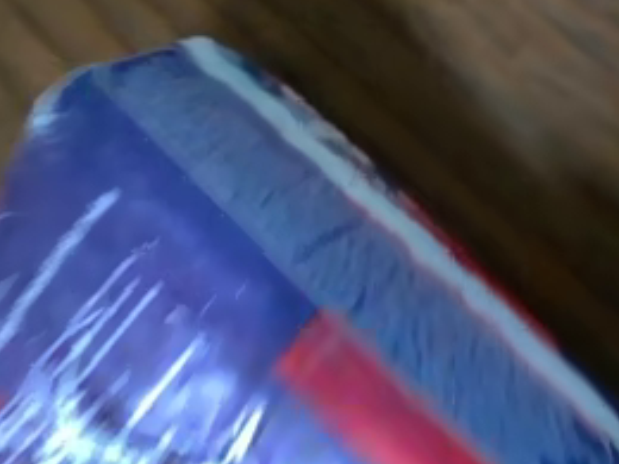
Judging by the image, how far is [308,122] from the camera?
14.9cm

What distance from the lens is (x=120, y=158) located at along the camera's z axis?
132 mm

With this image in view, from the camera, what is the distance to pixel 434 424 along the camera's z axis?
0.380 feet

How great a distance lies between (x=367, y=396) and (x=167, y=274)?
0.125 ft

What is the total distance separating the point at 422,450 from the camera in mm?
114

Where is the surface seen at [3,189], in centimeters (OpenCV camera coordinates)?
(-5.6, -0.8, 14.1)

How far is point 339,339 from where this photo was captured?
12.1 cm

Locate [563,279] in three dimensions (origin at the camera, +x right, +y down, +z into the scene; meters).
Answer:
(0.050, 0.010, 0.153)

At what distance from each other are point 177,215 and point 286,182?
2.0 cm

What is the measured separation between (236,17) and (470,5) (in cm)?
5.4

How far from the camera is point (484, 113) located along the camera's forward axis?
15.7 centimetres

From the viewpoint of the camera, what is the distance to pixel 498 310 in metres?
0.136

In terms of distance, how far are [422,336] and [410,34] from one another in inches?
2.70

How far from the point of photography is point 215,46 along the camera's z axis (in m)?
0.157

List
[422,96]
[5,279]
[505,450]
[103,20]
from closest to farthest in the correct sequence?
[505,450] → [5,279] → [422,96] → [103,20]

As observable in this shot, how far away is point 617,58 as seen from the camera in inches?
5.70

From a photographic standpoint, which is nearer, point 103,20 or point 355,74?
point 355,74

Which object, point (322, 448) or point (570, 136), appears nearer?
point (322, 448)

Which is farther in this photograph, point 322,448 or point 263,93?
point 263,93

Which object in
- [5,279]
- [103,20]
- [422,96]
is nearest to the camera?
[5,279]

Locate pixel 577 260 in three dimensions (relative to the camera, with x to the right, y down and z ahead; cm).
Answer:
(5.2, 0.6, 15.1)

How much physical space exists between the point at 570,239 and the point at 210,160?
2.81 inches
